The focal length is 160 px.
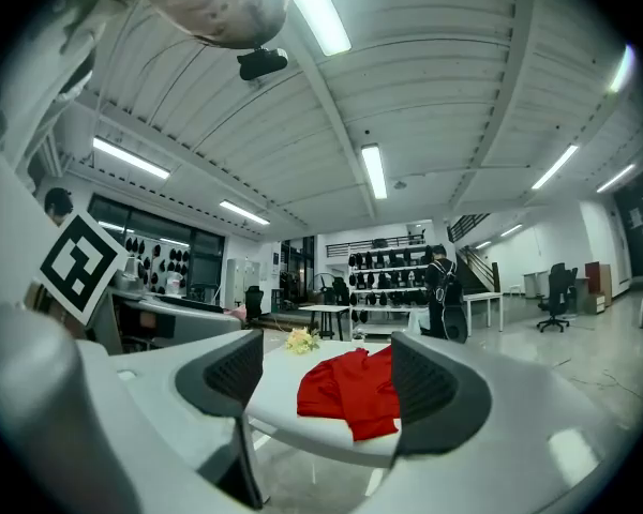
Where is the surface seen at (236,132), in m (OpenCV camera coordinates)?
(-1.064, -1.555, 1.573)

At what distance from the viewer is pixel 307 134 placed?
1.726 m

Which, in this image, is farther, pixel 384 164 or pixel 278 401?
pixel 384 164

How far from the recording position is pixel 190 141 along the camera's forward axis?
5.001 ft

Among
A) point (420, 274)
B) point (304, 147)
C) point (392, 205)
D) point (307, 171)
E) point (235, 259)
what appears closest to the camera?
point (304, 147)

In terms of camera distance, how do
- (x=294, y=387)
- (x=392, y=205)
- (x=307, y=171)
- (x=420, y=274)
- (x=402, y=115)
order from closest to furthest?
1. (x=294, y=387)
2. (x=402, y=115)
3. (x=307, y=171)
4. (x=420, y=274)
5. (x=392, y=205)

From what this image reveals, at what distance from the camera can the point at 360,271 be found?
342.9cm

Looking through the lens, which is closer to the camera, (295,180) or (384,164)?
(384,164)

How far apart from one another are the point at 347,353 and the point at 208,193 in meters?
3.680

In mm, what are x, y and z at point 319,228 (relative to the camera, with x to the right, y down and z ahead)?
(-47, -825, 4641)

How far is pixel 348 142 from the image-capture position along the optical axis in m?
1.660

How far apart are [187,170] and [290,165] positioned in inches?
70.72

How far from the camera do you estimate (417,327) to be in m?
2.014

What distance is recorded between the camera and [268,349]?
8.666 ft

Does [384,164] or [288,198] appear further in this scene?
[288,198]

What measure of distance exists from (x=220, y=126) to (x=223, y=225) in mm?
3347

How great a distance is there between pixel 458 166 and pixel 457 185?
683 mm

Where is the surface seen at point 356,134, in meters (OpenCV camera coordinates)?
(0.439, -1.544, 1.717)

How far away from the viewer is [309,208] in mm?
3756

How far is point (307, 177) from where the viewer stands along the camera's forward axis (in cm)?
260.3

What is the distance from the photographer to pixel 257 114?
54.20 inches

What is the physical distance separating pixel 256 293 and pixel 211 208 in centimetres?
247.0

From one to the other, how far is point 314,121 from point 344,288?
3.790 metres
